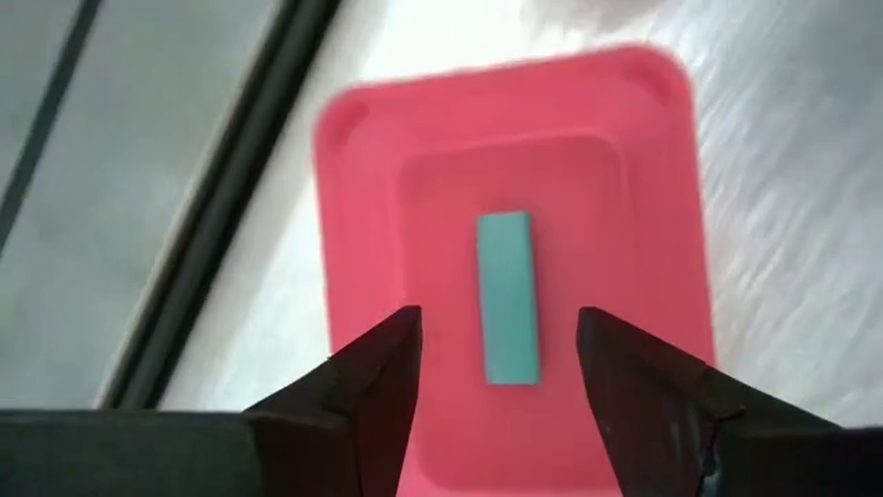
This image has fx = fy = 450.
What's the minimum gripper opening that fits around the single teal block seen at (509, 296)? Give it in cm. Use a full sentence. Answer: The breadth of the single teal block seen at (509, 296) is about 2.4 cm.
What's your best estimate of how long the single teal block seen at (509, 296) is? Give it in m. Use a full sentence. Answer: A ruler laid along the single teal block seen at (509, 296) would read about 0.075 m.
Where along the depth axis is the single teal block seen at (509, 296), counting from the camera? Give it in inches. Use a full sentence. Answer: Looking through the camera, the single teal block seen at (509, 296) is about 7.7 in away.
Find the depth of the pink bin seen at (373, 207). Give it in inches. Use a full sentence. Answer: The pink bin seen at (373, 207) sits 8.3 in from the camera.
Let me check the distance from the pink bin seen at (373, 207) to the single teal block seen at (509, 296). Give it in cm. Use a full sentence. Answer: The pink bin seen at (373, 207) and the single teal block seen at (509, 296) are 7.6 cm apart.
